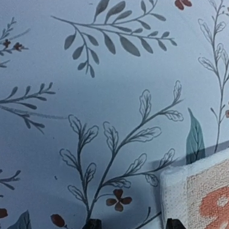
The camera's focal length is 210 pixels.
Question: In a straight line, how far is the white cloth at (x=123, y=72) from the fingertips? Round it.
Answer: 3 inches.

